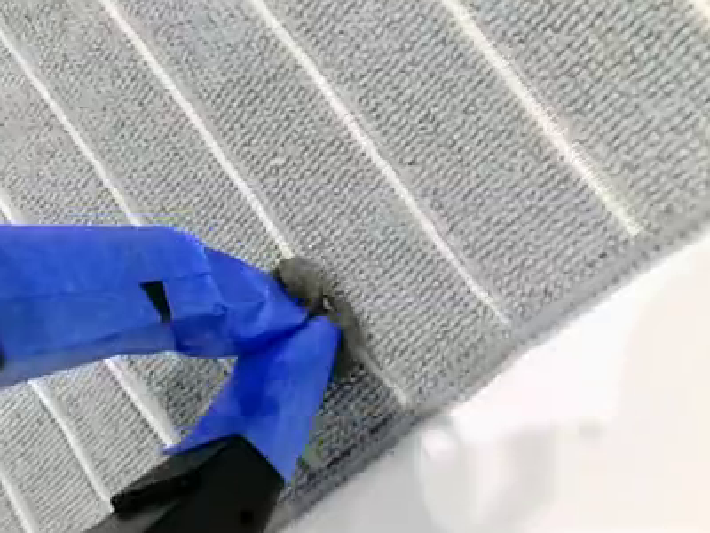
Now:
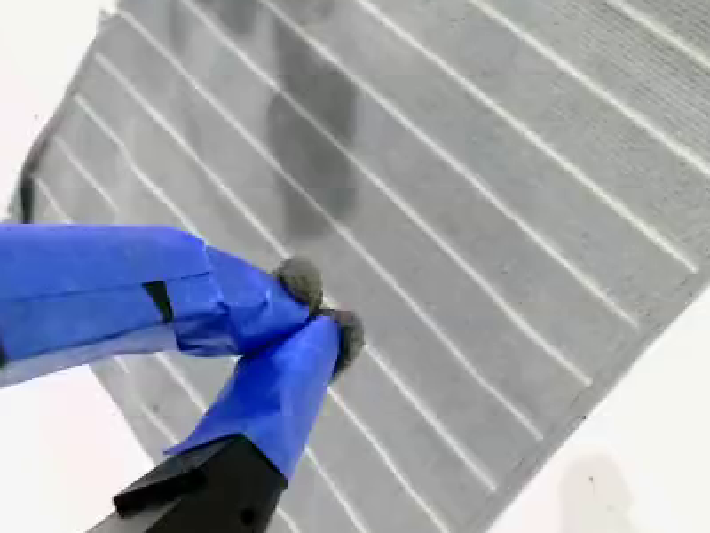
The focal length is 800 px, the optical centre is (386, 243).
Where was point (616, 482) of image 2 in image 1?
[446, 484]
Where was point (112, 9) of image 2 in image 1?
out of view
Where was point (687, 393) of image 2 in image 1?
[587, 369]
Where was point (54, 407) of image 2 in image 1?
out of view
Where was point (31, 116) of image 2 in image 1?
out of view
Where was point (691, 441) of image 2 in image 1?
[578, 449]
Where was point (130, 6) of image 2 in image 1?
out of view
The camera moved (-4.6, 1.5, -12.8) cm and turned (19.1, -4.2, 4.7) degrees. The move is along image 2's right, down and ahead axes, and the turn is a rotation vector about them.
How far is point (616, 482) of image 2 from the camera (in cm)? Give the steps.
Same point in image 1: (446, 484)
Lens distortion: small
Corrected for the turn = (446, 484) rotated by (-19.1, 4.2, -4.7) degrees = (558, 816)
Parallax in y = 816 - 482 = 334 px
Pixels from centre = 816 - 243 = 573 px
Depth = (focal length * move down - pixels from centre * move ahead) / parallax = (800 * 1.5 - 573 * (-12.8)) / 334 = (1200 - (-7334.4)) / 334 = 8534.4 / 334 = 25.6 cm
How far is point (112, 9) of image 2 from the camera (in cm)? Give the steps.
Same point in image 1: out of view, so can't triangulate
Depth: about 39.0 cm
